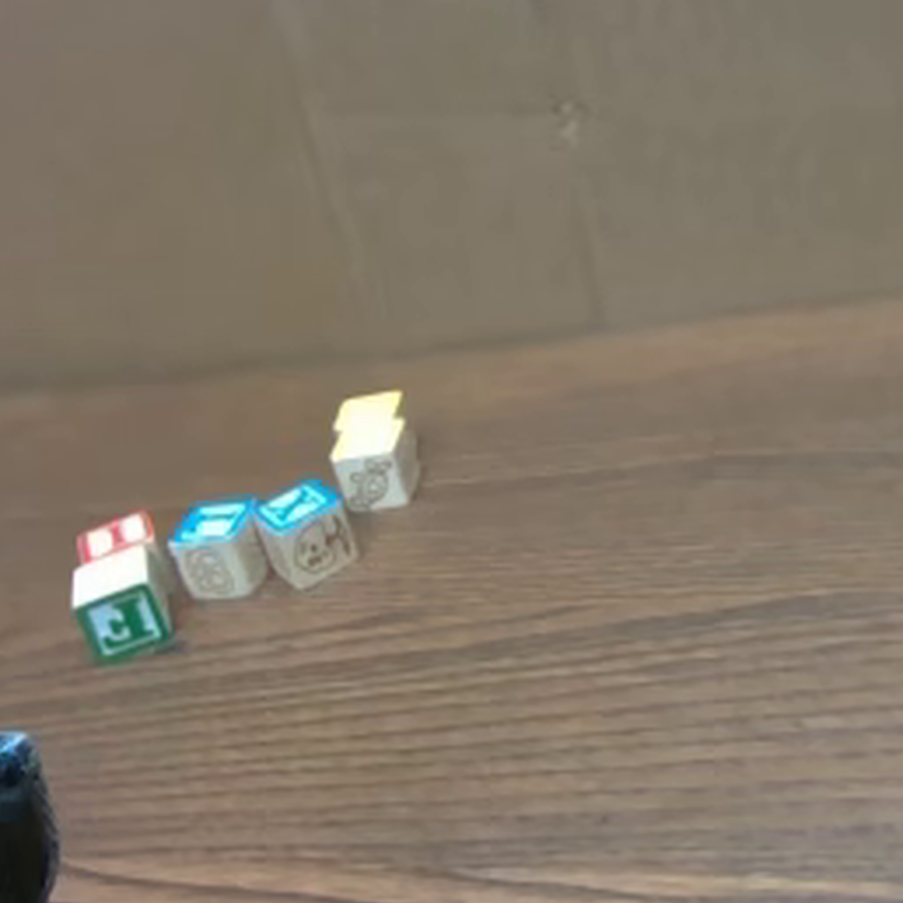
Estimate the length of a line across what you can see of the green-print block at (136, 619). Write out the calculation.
True span ≈ 3.3 cm
Opposite edges: (87, 638), (166, 609)
Span in the image = √((166 - 87)² + (638 - 609)²) = 84 px
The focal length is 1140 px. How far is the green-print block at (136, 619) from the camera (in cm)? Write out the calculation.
Depth = focal length × true span / span in the image = 1140 × 3.3 / 84 = 44.8 cm
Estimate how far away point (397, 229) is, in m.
0.66
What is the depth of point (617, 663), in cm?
39.3
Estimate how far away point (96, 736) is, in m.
0.41
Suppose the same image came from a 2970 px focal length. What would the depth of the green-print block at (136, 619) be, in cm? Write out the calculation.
Depth = focal length × true span / span in the image = 2970 × 3.3 / 84 = 116.7 cm
